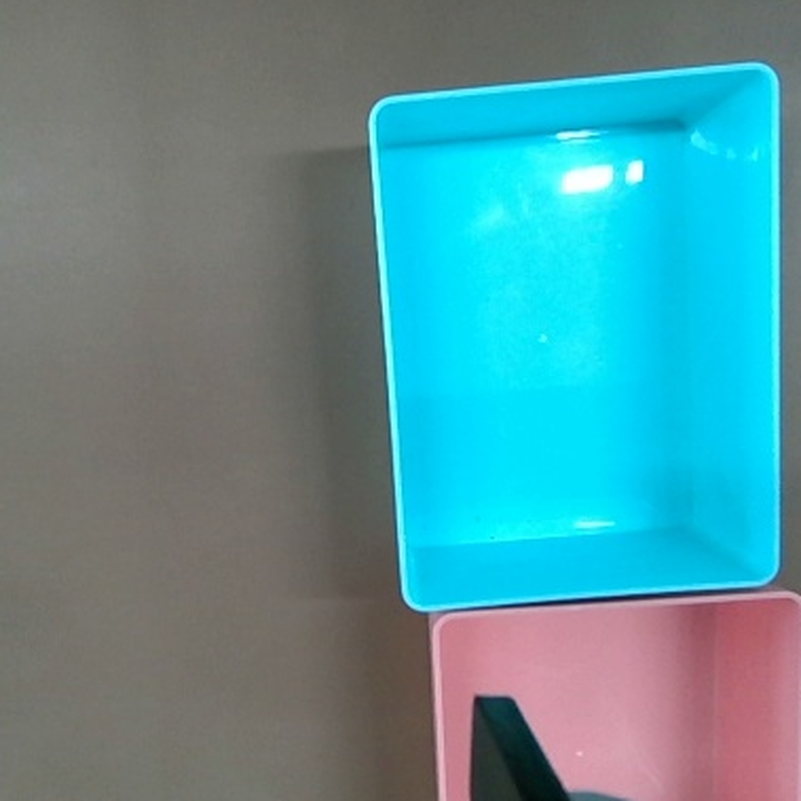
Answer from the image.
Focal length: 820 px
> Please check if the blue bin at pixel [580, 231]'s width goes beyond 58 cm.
no
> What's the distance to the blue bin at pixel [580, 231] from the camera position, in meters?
0.588
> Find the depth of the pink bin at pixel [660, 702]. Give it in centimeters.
63.4
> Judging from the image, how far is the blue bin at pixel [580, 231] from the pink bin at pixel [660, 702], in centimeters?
36.9
